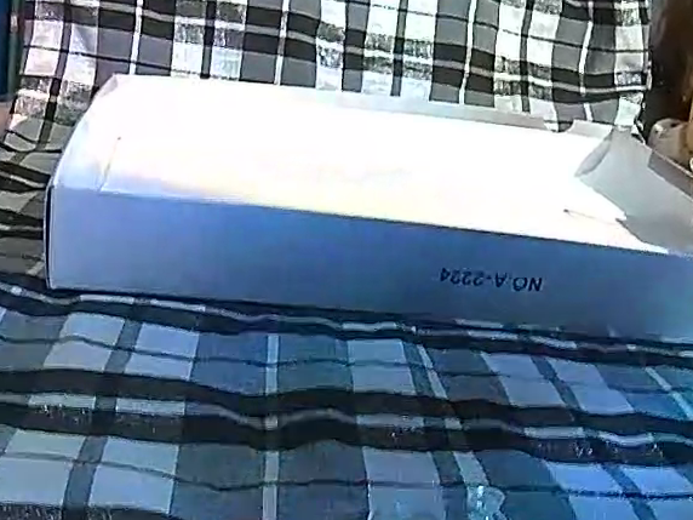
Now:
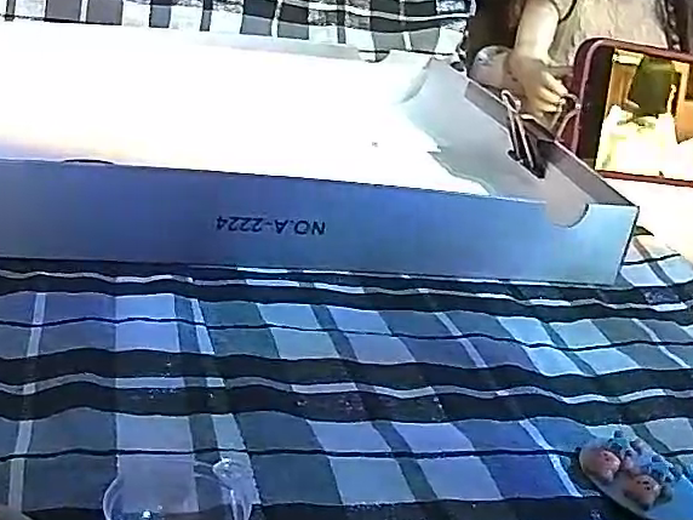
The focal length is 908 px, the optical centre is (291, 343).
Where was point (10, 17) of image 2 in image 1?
[206, 76]
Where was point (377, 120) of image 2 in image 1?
[566, 189]
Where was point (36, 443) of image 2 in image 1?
[286, 472]
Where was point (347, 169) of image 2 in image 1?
[543, 233]
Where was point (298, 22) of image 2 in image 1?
[484, 91]
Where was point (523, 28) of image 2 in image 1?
out of view
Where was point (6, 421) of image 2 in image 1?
[253, 450]
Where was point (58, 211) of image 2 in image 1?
[288, 257]
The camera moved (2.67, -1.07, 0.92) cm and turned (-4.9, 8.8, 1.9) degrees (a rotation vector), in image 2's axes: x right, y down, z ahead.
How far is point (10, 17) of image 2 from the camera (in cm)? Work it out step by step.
In image 1: (206, 76)
Lens distortion: too large to triangulate
Depth ≈ 46.4 cm
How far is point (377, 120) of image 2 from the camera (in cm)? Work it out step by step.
In image 1: (566, 189)
Lens distortion: too large to triangulate
Depth ≈ 48.0 cm
